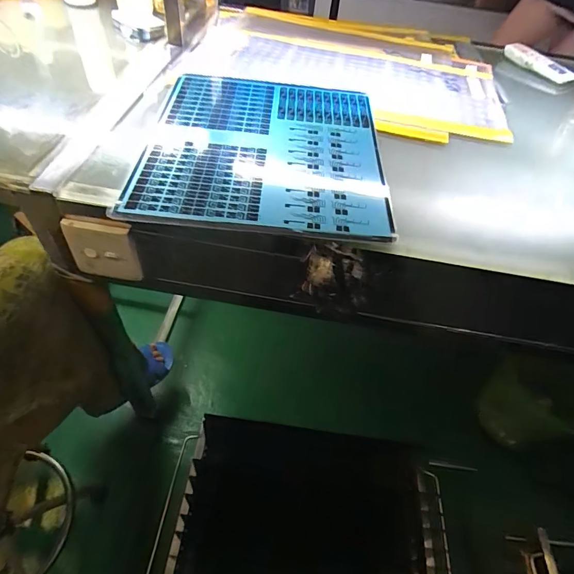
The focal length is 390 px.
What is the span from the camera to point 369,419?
0.959 meters

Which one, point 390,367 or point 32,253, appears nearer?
point 32,253

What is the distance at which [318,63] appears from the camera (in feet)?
2.468

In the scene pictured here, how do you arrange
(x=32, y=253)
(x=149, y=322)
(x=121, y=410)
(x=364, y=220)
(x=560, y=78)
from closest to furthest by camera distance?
(x=364, y=220) < (x=32, y=253) < (x=560, y=78) < (x=121, y=410) < (x=149, y=322)

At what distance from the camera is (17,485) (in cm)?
87.3

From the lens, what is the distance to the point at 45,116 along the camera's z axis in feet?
3.003

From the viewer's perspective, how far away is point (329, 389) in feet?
3.285

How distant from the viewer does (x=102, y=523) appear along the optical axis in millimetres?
890

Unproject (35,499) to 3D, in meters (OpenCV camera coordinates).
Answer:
(-0.578, 0.489, 0.869)

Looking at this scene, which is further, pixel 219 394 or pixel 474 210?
pixel 219 394

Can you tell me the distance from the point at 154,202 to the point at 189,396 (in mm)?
750

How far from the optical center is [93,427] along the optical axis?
101.3cm

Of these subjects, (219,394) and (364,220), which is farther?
(219,394)

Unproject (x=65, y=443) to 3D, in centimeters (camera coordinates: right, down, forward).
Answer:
(-56.7, 40.1, 97.5)

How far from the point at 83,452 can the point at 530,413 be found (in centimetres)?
109.9

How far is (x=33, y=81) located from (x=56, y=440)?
844 millimetres

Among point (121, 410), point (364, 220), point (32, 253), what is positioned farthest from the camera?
point (121, 410)

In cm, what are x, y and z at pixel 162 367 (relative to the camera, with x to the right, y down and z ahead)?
(-31.8, 20.8, 98.7)

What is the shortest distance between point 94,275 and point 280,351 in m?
0.598

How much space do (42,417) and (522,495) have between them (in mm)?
928

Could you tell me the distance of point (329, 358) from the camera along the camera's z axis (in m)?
1.004

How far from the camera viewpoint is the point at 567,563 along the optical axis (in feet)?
2.444

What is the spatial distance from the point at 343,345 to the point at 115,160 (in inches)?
28.33
